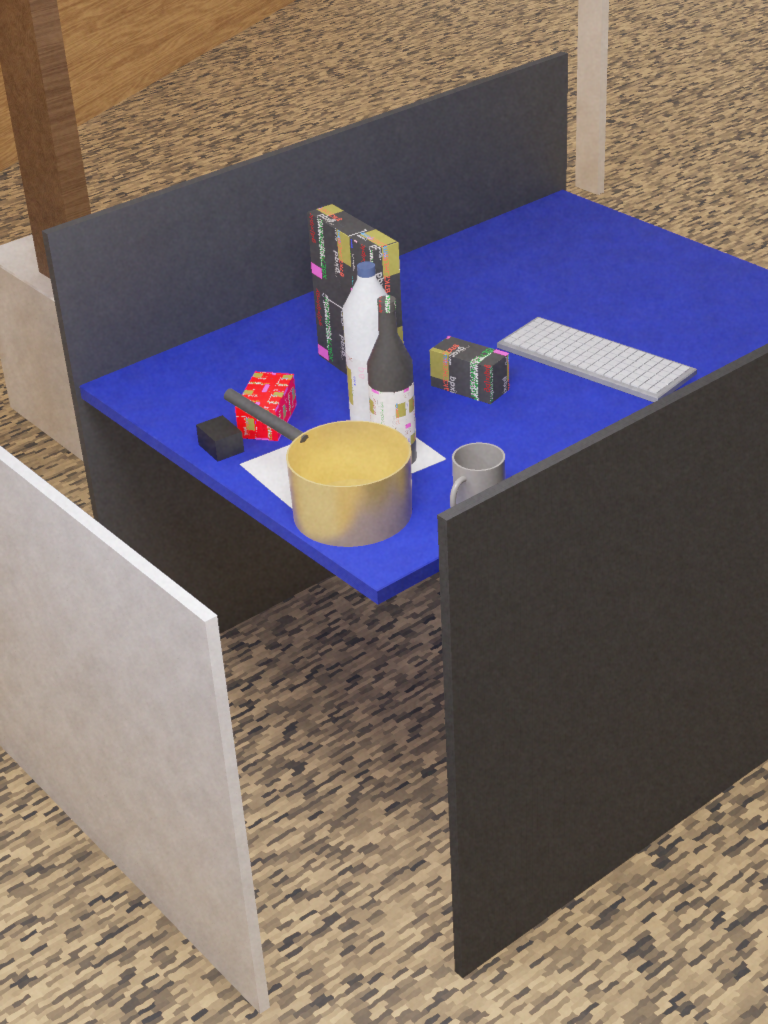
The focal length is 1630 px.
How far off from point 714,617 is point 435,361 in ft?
2.211

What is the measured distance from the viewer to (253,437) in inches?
113.06

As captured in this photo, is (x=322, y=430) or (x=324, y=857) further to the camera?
(x=324, y=857)

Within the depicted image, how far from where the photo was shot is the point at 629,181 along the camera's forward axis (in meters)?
5.523

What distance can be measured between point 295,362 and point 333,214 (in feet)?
1.014

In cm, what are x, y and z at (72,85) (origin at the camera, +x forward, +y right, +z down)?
(613.4, -116.9, -160.0)

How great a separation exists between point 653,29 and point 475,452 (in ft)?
15.421

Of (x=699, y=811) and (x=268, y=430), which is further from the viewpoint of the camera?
(x=699, y=811)

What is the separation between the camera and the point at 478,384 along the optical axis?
2.926 m

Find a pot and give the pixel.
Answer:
(343,465)

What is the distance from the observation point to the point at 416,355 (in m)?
3.098

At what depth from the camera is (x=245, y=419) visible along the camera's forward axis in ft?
9.363

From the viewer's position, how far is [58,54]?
3.646 m

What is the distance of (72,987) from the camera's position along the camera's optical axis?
9.164ft

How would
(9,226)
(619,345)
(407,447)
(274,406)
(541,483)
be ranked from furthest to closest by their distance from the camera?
(9,226)
(619,345)
(274,406)
(407,447)
(541,483)

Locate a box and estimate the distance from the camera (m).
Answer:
(269, 398), 2.861 m

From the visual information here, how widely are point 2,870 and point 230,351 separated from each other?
106.3 cm

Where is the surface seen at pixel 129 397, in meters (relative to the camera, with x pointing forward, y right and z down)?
(3.020, -0.470, -0.212)

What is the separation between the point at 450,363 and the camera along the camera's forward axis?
2.942 meters
